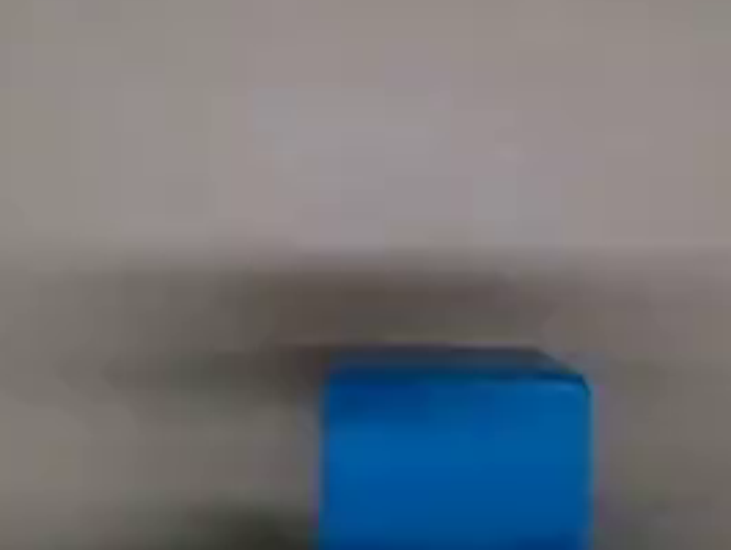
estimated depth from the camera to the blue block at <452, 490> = 7.5in
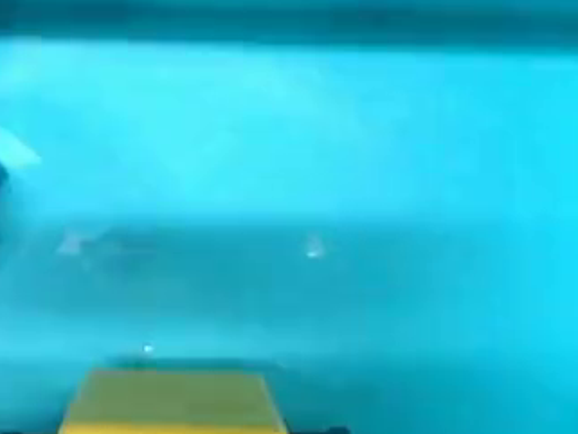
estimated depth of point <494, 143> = 8.6in
